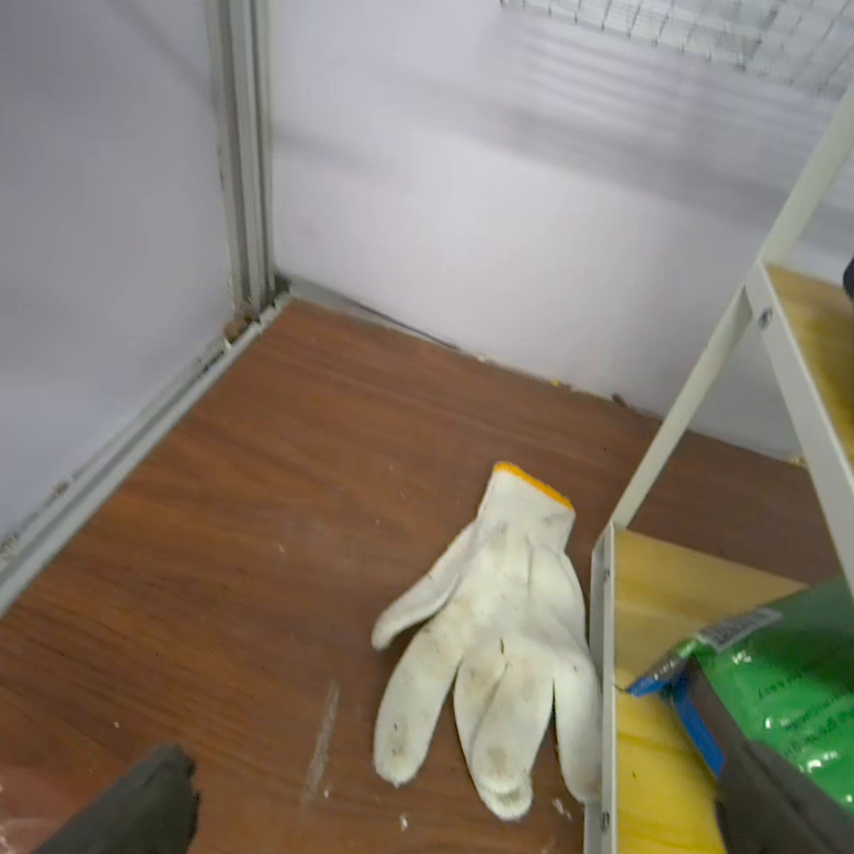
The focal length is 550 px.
(1) If the two vertical halves of the frame changed places, would the green packet @ (783, 662) be found to the right of the centre line? Format: JSON
Solution: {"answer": "no"}
(2) If you cropped inward from the right edge of this photo, which would be cut off first, the green packet @ (783, 662) or the white glove? Format: JSON
Solution: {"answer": "the green packet"}
